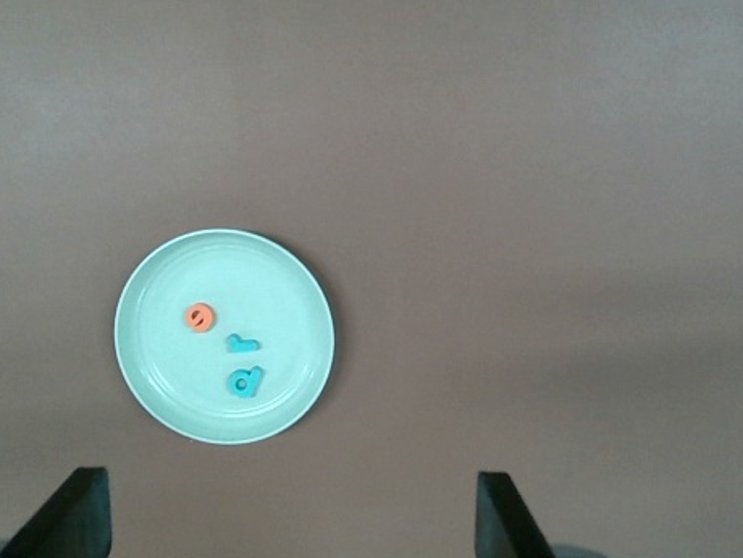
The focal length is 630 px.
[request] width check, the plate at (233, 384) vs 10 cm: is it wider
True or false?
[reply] true
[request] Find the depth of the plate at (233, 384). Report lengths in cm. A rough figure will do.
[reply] Somewhere near 58 cm.
